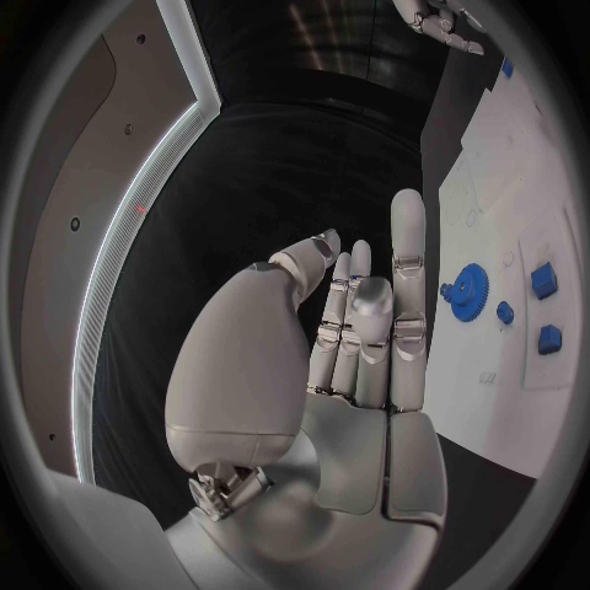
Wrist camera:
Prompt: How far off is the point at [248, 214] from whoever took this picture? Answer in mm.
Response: Approximately 675 mm.

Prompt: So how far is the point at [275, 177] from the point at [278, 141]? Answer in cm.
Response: That's roughly 22 cm.

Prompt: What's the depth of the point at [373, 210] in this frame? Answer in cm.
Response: Estimated at 59 cm.

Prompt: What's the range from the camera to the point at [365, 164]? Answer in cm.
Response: That's 64 cm.

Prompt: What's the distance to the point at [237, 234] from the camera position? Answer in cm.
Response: Depth: 66 cm.

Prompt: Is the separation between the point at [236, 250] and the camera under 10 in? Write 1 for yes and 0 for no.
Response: 0

